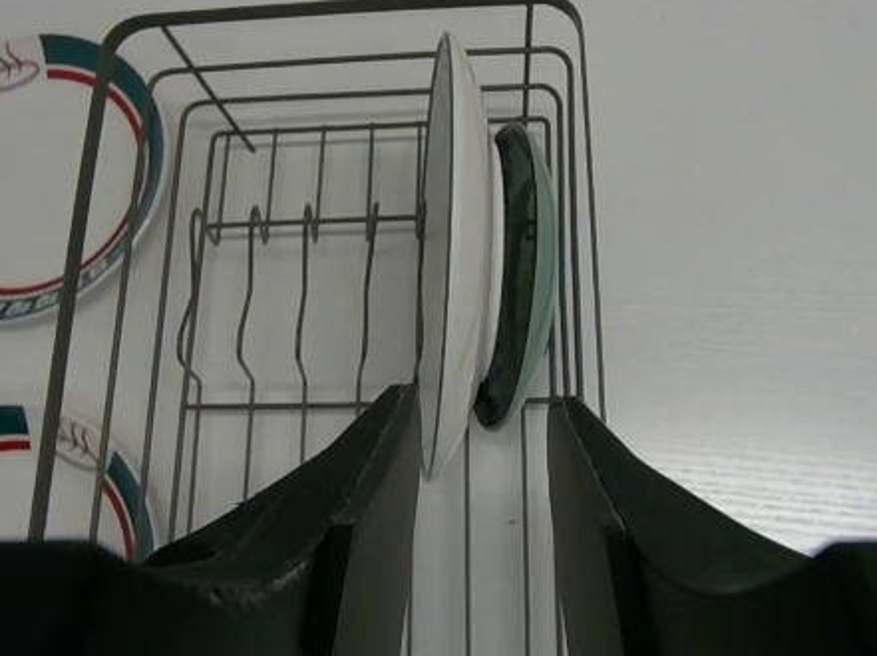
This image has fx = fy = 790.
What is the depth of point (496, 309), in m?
0.310
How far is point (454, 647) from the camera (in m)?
0.410
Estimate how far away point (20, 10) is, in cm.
55.1
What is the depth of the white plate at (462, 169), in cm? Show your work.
Actual size ≈ 15.6 cm
Edge pixels: (458, 444), (466, 55)
Apparent size = √((466 - 458)² + (444 - 55)²) = 389 px
Depth = focal length × actual size / apparent size = 790 × 15.6 / 389 = 31.7 cm
